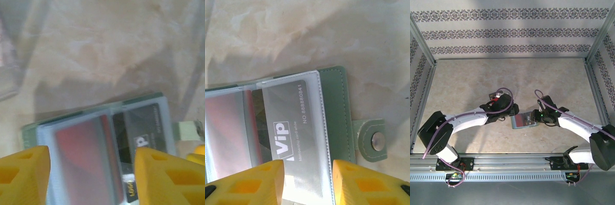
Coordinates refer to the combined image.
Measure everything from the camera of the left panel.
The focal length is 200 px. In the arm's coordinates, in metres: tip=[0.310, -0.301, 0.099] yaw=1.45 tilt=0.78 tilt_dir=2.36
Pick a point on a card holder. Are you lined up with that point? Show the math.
Card holder: at (102, 135)
Going straight down, the gripper lands at: (43, 137)
Gap right in the image ≈ 0.052 m
Gap up in the image ≈ -0.001 m
Image right, in the arm's axes = (cos(yaw), sin(yaw)) = (cos(1.45), sin(1.45)) = (0.121, 0.993)
Image up, in the arm's axes = (-sin(yaw), cos(yaw)) = (-0.993, 0.121)
Move = gap right * image right + gap up * image up = 0.052 * (0.121, 0.993) + (-0.001) * (-0.993, 0.121) = (0.007, 0.052) m
Goal = tip + move = (0.310, -0.301) + (0.007, 0.052) = (0.317, -0.249) m
Distance to move = sqrt(0.007^2 + 0.052^2) = 0.052 m
Lined up (within 0.02 m)? 0.052 >= 0.02, so no
